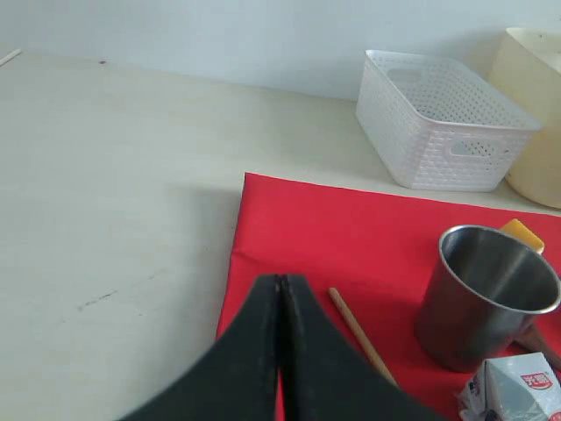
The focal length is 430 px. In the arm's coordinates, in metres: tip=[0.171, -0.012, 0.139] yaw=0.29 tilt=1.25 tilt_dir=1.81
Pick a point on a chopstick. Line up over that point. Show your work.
Chopstick: pixel (359, 332)
Where the gripper would land: below the image
Error right in the image ~ 0.082 m
Error up in the image ~ 0.106 m
Image right, in the arm's axes = (cos(yaw), sin(yaw)) = (cos(0.29), sin(0.29)) = (0.958, 0.286)
Image up, in the arm's axes = (-sin(yaw), cos(yaw)) = (-0.286, 0.958)
Move = error right * image right + error up * image up = 0.082 * (0.958, 0.286) + 0.106 * (-0.286, 0.958) = (0.048, 0.125) m
New position = tip + move = (0.171, -0.012) + (0.048, 0.125) = (0.219, 0.113) m
Length of the move = sqrt(0.048**2 + 0.125**2) = 0.134 m
Lined up before the move (within 0.02 m)? 0.134 >= 0.02, so no
